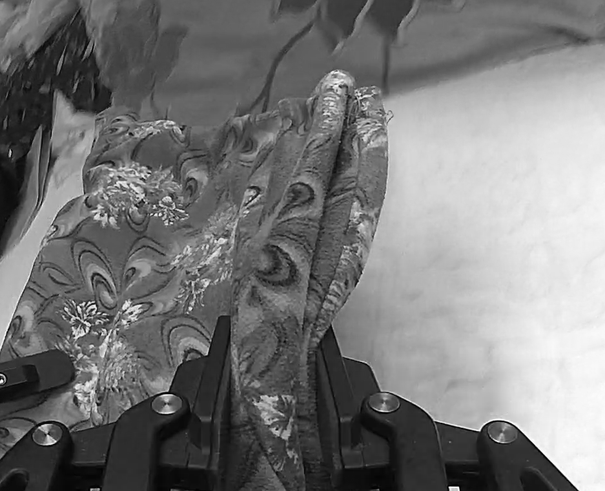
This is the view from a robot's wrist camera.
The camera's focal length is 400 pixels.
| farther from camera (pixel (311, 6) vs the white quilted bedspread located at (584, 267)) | pixel (311, 6) |
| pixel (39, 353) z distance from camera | 157 millimetres |
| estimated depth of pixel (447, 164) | 243 millimetres |
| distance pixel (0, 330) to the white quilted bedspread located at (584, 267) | 597 millimetres |
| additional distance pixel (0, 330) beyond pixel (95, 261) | 229 millimetres |
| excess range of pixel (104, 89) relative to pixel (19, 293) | 136 millimetres |
